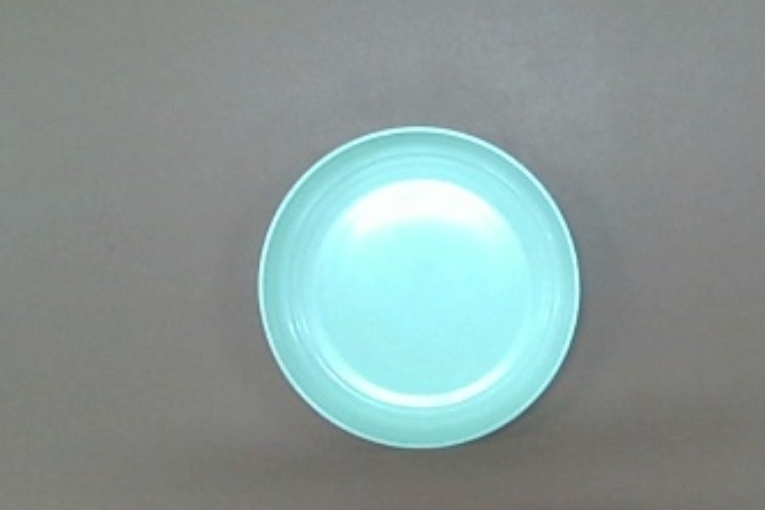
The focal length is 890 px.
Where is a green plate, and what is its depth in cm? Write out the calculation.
Pixel: (419, 279)
Opposite edges: (419, 127), (419, 446)
Size in pixels = 446 − 127 = 319 px
True size ≈ 19.7 cm
Depth = focal length × true size / size in pixels = 890 × 19.7 / 319 = 55.0 cm
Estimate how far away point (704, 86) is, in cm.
55.2
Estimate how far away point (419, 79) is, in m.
0.56
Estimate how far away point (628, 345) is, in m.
0.57
